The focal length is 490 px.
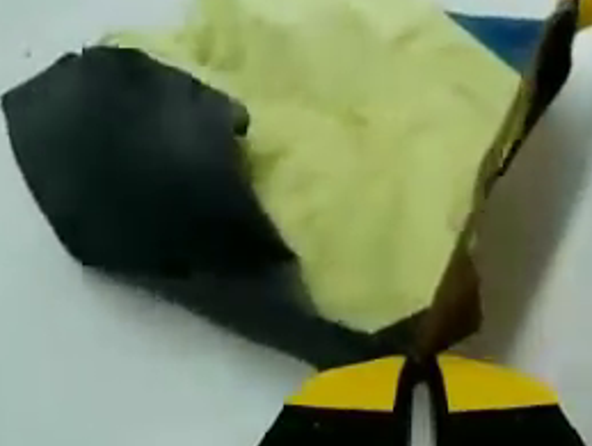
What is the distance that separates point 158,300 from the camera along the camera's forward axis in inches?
9.13

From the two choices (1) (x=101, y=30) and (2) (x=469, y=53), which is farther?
(1) (x=101, y=30)

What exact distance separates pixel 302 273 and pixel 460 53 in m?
0.16

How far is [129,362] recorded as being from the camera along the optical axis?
21.5cm

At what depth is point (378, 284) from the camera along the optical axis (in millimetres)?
190

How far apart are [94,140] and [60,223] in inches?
2.12

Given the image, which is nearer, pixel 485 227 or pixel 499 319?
pixel 499 319

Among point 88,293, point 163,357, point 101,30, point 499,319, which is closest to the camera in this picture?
point 499,319

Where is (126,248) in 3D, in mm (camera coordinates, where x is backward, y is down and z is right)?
(-224, 14, -82)

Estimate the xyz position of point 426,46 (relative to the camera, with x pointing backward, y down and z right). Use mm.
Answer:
(-265, -104, 75)

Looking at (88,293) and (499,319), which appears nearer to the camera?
(499,319)

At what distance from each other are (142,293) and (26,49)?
377 mm

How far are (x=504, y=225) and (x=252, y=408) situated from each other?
0.14 m

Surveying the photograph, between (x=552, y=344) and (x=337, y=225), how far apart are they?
0.342ft

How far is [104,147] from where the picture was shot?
199 mm

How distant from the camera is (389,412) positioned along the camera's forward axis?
90mm

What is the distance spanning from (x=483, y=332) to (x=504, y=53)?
177mm

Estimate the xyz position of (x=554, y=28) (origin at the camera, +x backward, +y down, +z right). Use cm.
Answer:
(-19.7, -9.3, 12.3)

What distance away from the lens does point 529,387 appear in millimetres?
89

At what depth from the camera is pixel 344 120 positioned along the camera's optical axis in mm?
252

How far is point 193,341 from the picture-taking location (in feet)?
0.71

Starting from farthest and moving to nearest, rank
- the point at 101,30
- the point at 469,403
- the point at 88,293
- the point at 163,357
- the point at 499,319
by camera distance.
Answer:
the point at 101,30, the point at 88,293, the point at 163,357, the point at 499,319, the point at 469,403

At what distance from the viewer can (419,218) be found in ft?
0.66
